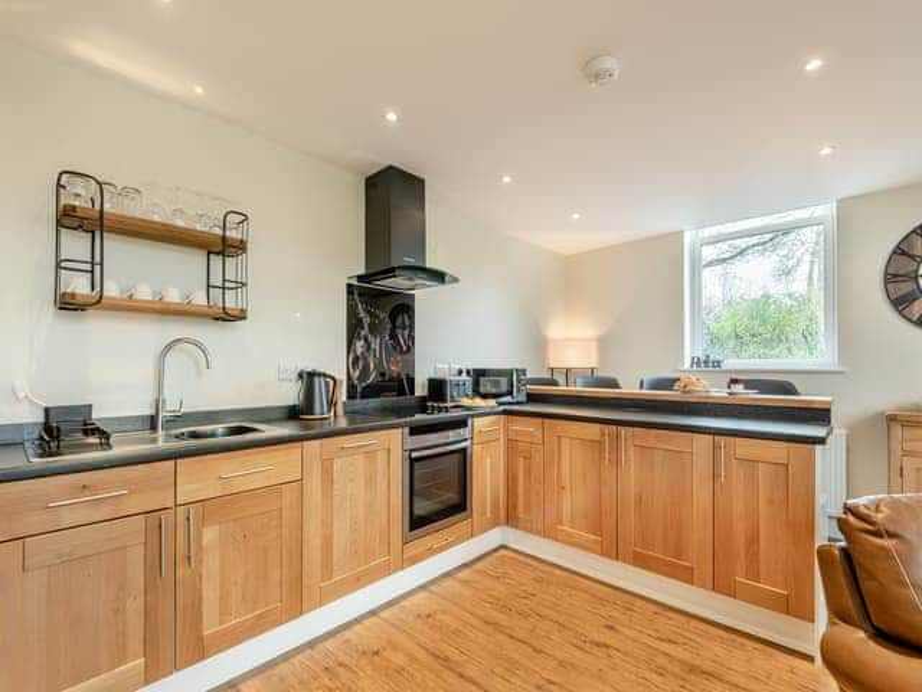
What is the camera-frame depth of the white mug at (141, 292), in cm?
195.6
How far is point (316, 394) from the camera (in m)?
2.520
